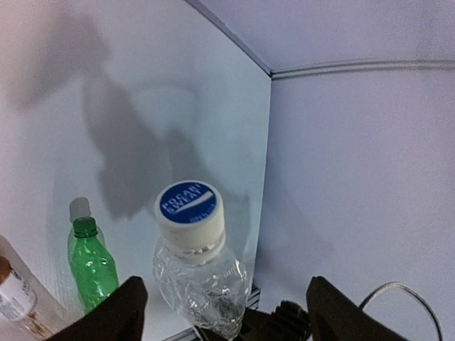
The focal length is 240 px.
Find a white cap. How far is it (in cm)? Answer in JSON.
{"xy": [188, 206], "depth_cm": 9.4}
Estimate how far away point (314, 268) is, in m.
0.644
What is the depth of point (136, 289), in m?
0.080
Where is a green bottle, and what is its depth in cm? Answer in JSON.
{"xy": [94, 270], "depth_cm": 25.0}
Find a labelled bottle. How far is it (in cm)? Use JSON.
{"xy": [202, 280], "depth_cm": 11.0}
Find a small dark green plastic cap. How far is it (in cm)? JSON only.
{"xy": [84, 225], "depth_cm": 25.2}
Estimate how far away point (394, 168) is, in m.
0.557
